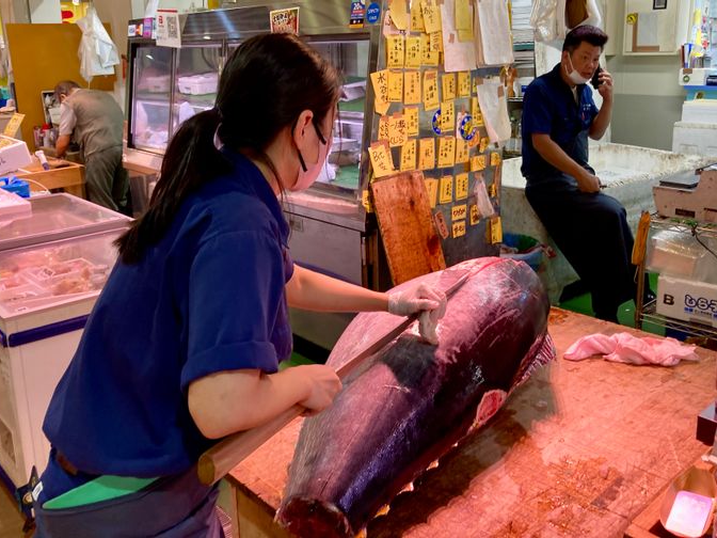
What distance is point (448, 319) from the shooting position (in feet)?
7.25

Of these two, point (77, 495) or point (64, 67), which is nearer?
point (77, 495)

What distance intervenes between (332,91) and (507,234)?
3644 mm

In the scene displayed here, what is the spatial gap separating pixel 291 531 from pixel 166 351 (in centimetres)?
67

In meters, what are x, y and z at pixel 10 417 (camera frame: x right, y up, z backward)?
(-1.42, -0.61, -2.94)

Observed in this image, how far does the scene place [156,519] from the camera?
1.42 meters

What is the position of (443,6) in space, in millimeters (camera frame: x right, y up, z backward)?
(441, 1360, -3681)

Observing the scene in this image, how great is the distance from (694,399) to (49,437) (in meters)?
1.98

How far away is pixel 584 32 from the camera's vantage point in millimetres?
4244

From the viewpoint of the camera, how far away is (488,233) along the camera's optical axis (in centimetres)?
438

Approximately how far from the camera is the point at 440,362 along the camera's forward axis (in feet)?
6.74

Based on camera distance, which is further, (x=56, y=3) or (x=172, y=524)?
(x=56, y=3)

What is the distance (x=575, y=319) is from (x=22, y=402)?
2.28 m

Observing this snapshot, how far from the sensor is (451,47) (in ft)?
12.4

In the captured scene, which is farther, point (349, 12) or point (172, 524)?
point (349, 12)

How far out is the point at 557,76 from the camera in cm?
445

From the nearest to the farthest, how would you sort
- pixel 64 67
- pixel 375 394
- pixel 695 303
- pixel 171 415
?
pixel 171 415 → pixel 375 394 → pixel 695 303 → pixel 64 67

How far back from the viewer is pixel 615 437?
2151mm

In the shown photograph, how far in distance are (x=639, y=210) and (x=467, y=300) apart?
3427 millimetres

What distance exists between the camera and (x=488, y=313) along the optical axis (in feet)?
7.51

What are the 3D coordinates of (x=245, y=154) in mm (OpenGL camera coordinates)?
(-213, 217, -1352)

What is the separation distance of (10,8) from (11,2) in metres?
0.06

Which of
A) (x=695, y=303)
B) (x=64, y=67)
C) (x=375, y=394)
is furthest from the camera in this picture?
(x=64, y=67)
